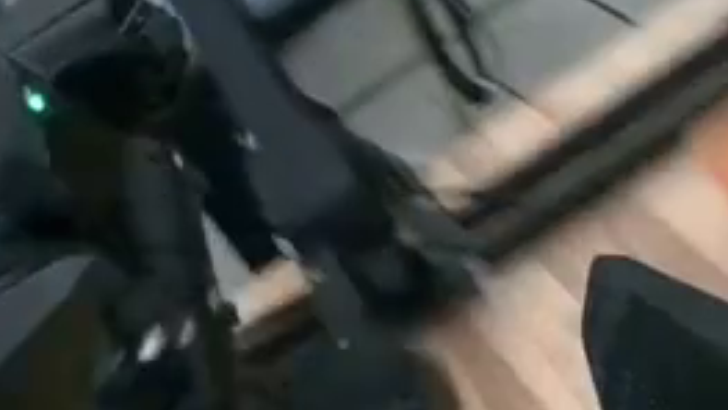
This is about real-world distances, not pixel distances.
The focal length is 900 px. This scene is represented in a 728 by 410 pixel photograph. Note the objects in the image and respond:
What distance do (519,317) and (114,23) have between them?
37.9cm

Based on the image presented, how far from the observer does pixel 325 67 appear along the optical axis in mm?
3402

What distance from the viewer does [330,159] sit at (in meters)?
0.588

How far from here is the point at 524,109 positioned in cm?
82.1

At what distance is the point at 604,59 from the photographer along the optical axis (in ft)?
2.664

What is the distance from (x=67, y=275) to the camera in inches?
3.83

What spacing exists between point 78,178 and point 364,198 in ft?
1.128

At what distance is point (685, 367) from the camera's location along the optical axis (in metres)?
0.090

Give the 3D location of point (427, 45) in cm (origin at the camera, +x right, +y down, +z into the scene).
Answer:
(10.0, -26.2, 148.2)

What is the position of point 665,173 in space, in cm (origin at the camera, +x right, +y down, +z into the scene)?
(21.0, -2.4, 66.4)

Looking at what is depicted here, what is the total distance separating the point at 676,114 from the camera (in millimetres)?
684

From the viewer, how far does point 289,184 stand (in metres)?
0.594

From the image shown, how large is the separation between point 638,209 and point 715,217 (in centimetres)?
5.6

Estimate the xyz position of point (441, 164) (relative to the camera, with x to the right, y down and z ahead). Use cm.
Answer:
(6.7, -3.7, 82.4)

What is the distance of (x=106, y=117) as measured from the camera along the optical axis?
0.322 metres

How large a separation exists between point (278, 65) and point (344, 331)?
0.203m

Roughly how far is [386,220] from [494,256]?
0.090 metres
